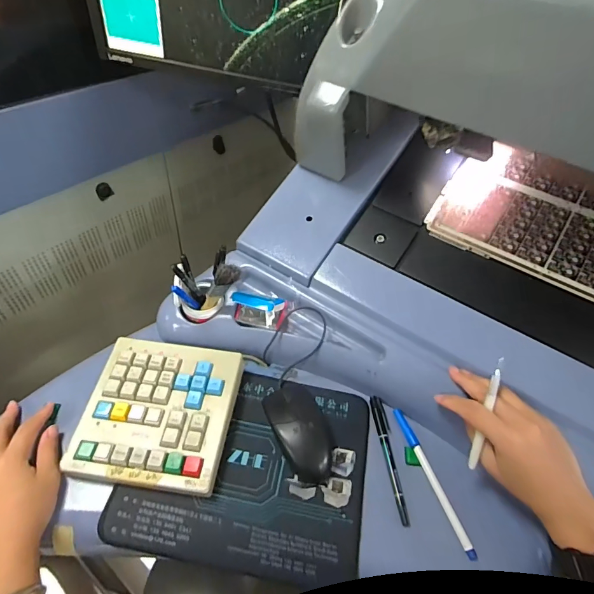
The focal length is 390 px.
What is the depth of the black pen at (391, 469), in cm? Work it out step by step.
Opposite edges: (374, 396), (408, 526)
Actual size across the view ≈ 15.4 cm
Size in pixels = √((408 − 374)² + (526 − 396)²) = 134 px
Depth = focal length × actual size ÷ size in pixels = 390 × 15.4 ÷ 134 = 44.8 cm
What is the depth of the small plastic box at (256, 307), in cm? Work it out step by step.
Opposite edges: (230, 299), (286, 307)
Actual size across the view ≈ 7.3 cm
Size in pixels = √((286 − 230)² + (307 − 299)²) = 57 px
Depth = focal length × actual size ÷ size in pixels = 390 × 7.3 ÷ 57 = 49.9 cm
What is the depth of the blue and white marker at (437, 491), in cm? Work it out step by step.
Opposite edges: (395, 408), (474, 560)
Actual size across the view ≈ 19.0 cm
Size in pixels = √((474 − 395)² + (560 − 408)²) = 171 px
Depth = focal length × actual size ÷ size in pixels = 390 × 19.0 ÷ 171 = 43.3 cm
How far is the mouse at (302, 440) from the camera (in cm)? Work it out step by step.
Opposite edges: (281, 386), (326, 480)
Actual size across the view ≈ 11.8 cm
Size in pixels = √((326 − 281)² + (480 − 386)²) = 104 px
Depth = focal length × actual size ÷ size in pixels = 390 × 11.8 ÷ 104 = 44.2 cm
